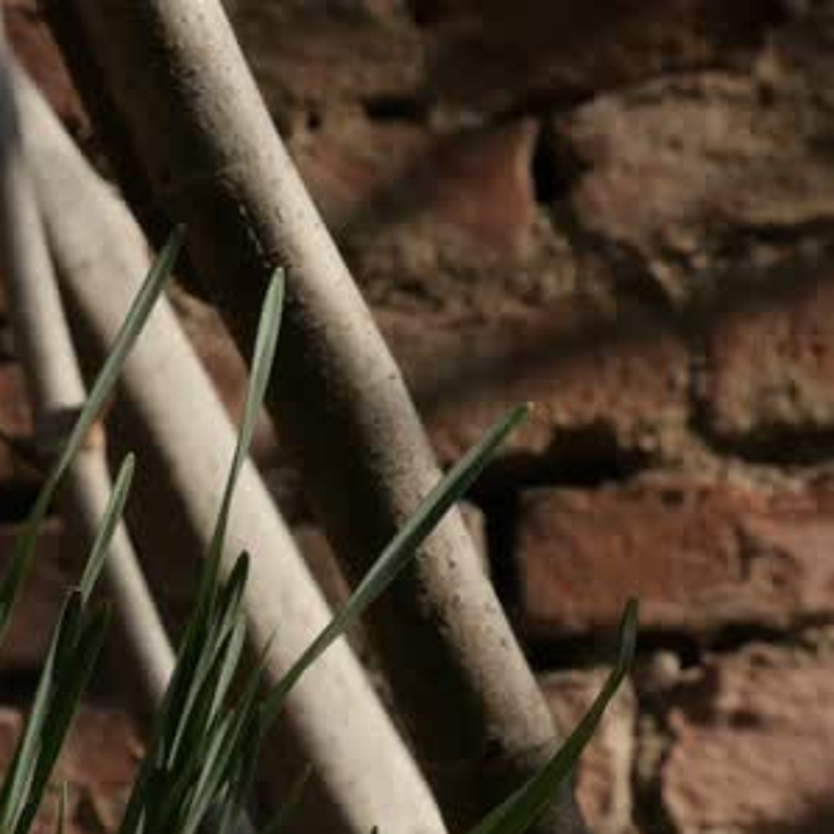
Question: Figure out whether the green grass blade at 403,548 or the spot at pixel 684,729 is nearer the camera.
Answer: Looks like the green grass blade at 403,548.

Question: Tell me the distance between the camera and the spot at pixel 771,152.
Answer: Approximately 4.3 ft.

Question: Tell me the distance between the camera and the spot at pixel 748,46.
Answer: 4.4 ft from the camera.

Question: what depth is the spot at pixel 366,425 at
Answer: 3.0 ft, roughly.

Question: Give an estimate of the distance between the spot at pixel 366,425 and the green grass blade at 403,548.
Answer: approx 0.2 ft

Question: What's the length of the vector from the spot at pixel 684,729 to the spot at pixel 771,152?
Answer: Just about 0.7 ft.

